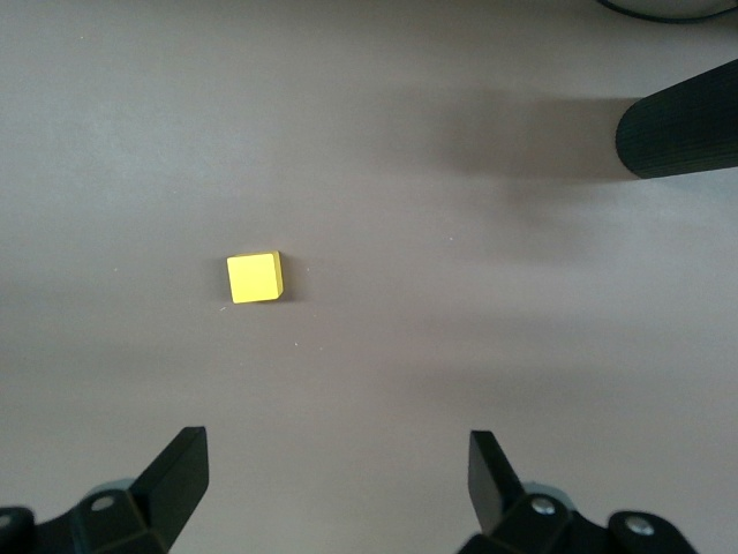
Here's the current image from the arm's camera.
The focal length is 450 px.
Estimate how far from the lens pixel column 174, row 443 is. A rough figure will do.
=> around 5 in
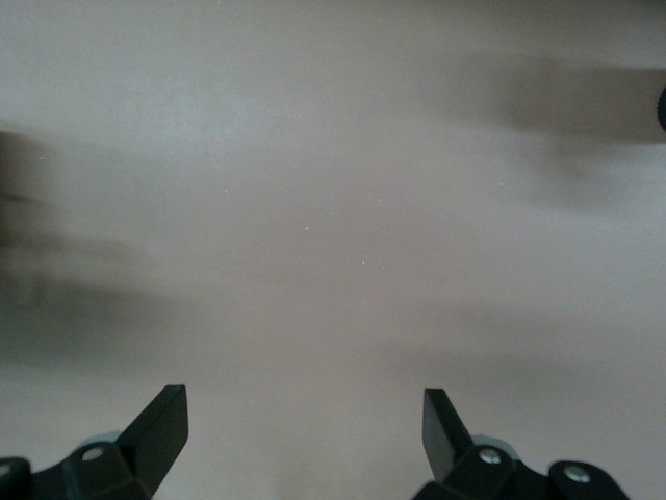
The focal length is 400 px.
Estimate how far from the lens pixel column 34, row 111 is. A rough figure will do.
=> around 23 in
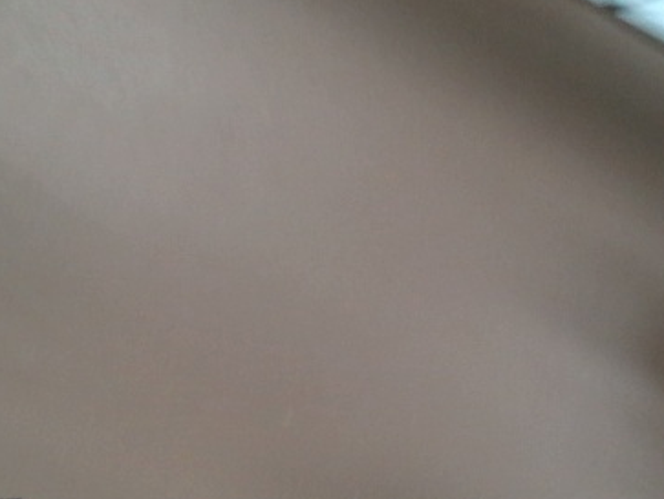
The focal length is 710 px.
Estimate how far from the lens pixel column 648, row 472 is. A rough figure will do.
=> around 25 in
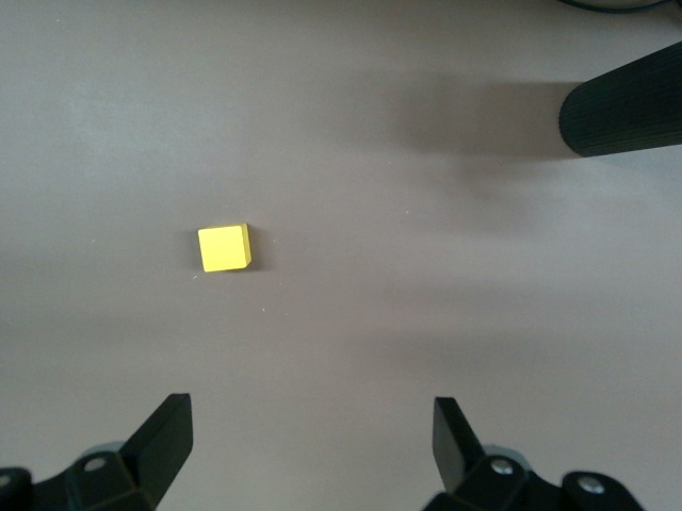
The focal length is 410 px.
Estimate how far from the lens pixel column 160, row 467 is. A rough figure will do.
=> around 5 in
